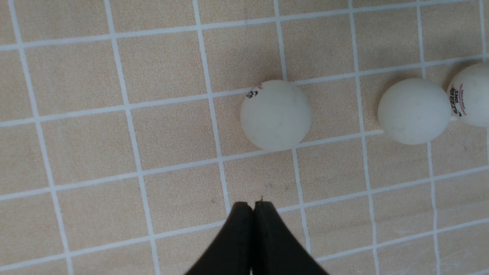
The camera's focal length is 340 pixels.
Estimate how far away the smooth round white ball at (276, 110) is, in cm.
18.2
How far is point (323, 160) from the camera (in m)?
0.22
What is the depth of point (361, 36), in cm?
21.8
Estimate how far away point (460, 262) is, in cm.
25.0
